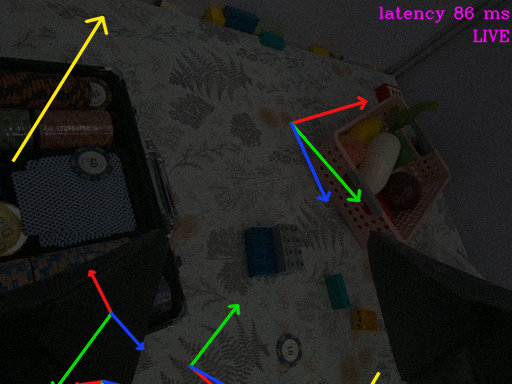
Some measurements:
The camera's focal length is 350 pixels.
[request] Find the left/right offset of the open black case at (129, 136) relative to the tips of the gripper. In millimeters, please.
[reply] 155 millimetres left, more or less.
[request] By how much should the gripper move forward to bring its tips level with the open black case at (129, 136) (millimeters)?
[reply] Approx. 213 millimetres.
